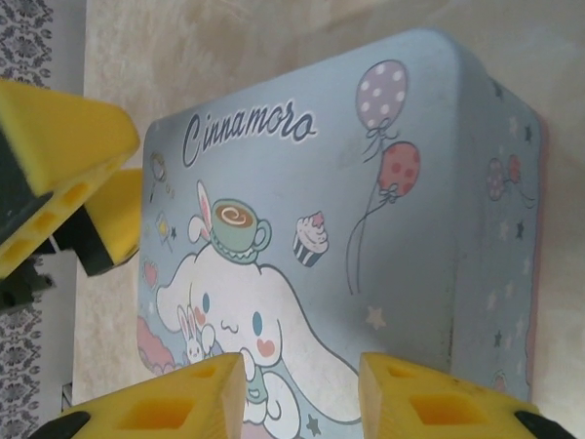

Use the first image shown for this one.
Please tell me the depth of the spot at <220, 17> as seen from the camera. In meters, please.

0.297m

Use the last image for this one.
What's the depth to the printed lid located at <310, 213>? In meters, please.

0.110m

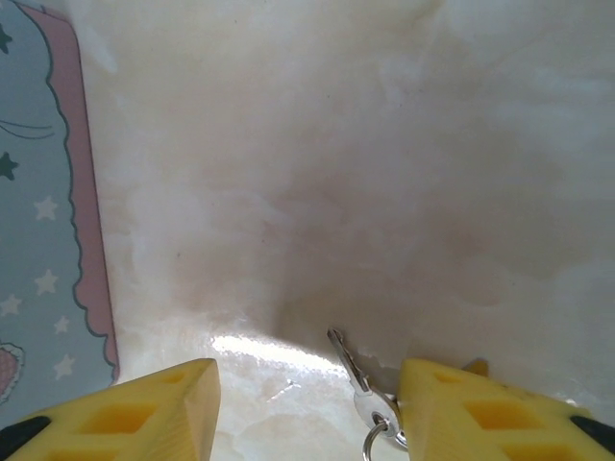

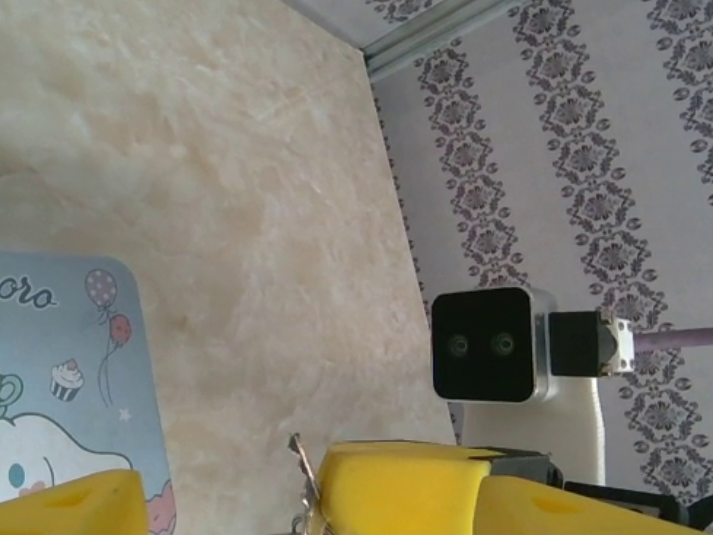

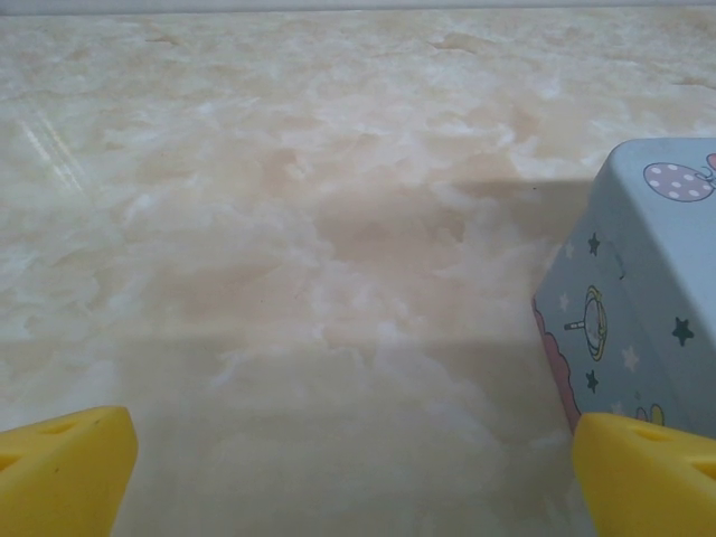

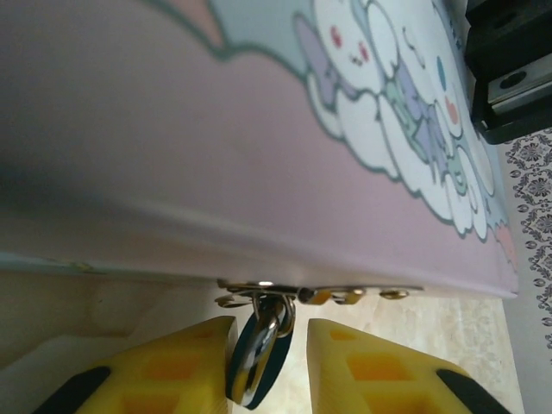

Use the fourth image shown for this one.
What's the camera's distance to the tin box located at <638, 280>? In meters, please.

0.114m

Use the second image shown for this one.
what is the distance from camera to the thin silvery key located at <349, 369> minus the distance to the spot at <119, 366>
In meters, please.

-0.029m

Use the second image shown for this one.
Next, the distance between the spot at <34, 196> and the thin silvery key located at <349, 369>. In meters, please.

0.094m

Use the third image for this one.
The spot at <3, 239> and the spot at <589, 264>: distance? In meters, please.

0.590m

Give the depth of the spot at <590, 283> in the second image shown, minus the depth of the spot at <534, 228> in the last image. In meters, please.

-0.459m

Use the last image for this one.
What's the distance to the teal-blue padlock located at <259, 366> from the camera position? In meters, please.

0.072m

